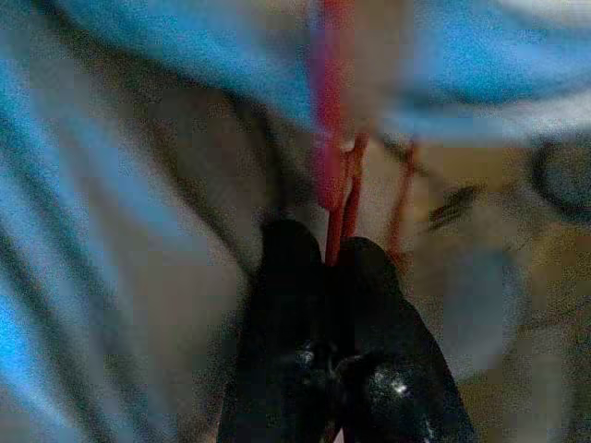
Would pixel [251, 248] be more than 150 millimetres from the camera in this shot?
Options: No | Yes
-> No
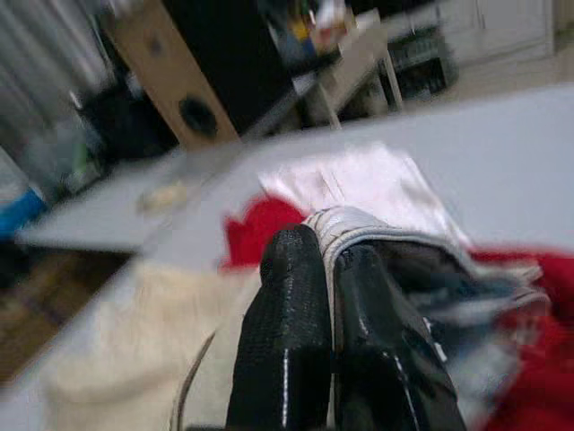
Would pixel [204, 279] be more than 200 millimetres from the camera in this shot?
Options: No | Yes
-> Yes
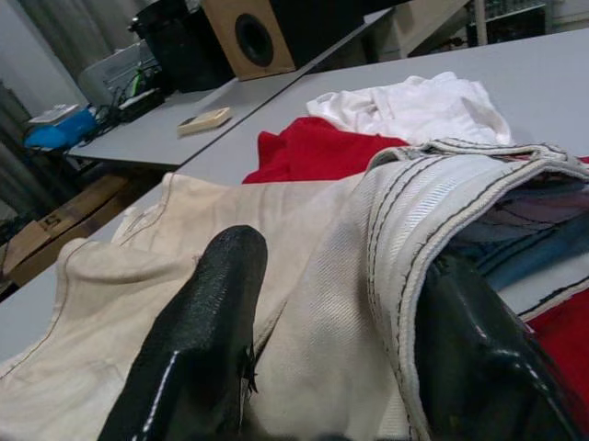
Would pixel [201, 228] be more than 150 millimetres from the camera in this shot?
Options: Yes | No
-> Yes
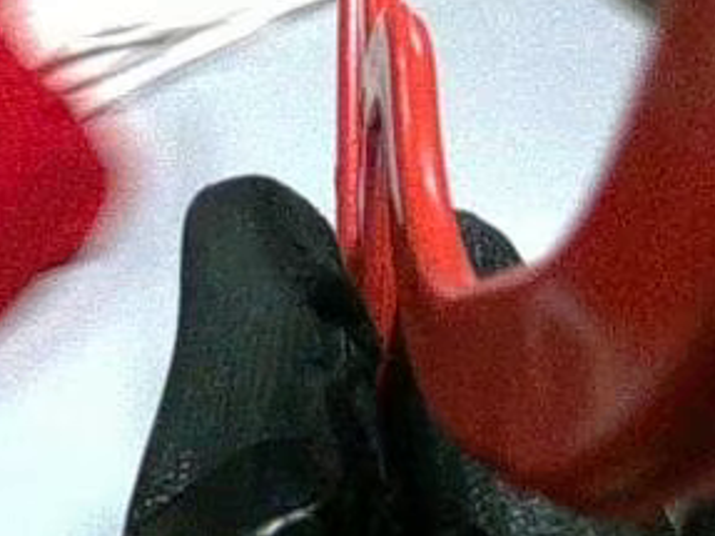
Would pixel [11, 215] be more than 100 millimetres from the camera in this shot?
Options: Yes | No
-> Yes
